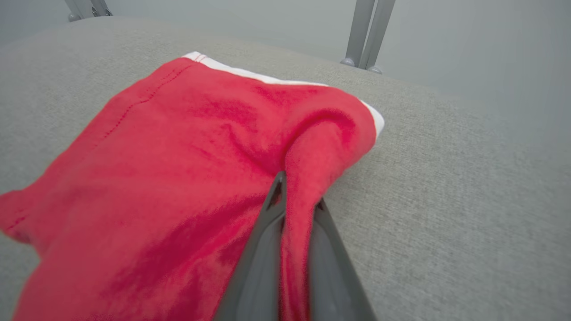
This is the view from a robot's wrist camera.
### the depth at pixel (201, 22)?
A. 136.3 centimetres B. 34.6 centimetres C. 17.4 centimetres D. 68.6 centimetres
D

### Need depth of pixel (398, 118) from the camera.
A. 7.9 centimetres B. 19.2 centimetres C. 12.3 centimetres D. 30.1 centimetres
B

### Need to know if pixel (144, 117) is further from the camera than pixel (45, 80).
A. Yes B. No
B

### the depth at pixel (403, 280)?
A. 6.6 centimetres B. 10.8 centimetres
B

